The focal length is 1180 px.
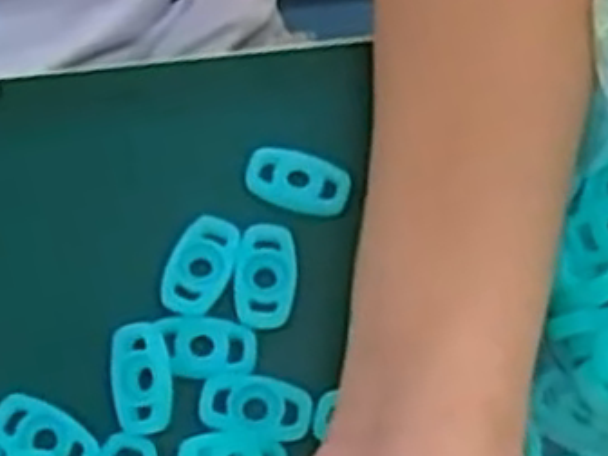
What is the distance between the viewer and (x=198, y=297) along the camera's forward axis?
34.9cm

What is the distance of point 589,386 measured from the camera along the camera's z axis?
33.5 centimetres

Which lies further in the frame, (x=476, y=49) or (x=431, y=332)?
(x=476, y=49)

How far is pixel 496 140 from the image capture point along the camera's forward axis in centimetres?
31.5

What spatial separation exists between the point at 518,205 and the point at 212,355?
101mm

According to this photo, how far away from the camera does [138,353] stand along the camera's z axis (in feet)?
1.121

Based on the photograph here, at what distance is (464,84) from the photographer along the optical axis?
1.073 ft

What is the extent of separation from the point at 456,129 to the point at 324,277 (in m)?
0.072

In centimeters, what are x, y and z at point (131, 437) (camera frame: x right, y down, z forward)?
(-4.9, 5.9, 33.1)

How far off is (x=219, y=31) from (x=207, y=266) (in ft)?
0.585

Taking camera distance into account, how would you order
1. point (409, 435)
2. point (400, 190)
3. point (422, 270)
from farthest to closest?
1. point (400, 190)
2. point (422, 270)
3. point (409, 435)

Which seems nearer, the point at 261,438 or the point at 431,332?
the point at 431,332

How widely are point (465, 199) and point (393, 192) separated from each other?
0.027 m

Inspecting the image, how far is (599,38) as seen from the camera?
335mm

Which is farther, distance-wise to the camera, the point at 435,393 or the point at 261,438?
the point at 261,438

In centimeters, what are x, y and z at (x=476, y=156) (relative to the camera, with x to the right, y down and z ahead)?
(4.6, -1.9, 31.3)

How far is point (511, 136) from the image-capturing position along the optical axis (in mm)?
315

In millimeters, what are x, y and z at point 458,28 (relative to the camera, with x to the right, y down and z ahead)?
(43, -56, 334)

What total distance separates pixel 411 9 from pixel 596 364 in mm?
115

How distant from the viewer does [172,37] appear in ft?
1.638

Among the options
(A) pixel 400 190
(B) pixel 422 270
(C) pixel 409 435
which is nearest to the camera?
(C) pixel 409 435

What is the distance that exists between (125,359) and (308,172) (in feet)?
0.271

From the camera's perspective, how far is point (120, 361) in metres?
0.341
